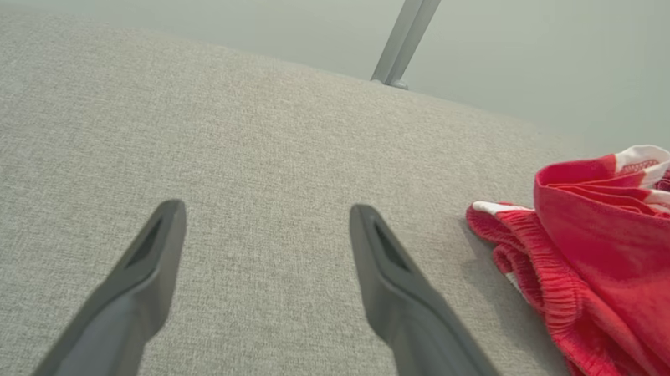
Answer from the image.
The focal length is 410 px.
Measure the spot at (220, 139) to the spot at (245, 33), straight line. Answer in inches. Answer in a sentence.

The real-world distance between the spot at (220, 139) and the spot at (245, 33) is approximately 18.7in.

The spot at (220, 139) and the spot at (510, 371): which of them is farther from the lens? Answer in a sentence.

Of the spot at (220, 139) and the spot at (510, 371), the one with the larger depth is the spot at (220, 139).

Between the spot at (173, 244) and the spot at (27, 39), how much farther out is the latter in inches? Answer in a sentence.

Depth-wise, the spot at (27, 39) exceeds the spot at (173, 244) by 8.4in.

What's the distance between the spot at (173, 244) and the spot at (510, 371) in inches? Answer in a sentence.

Going straight from the spot at (173, 244) to the spot at (510, 371) covers 8.1in.

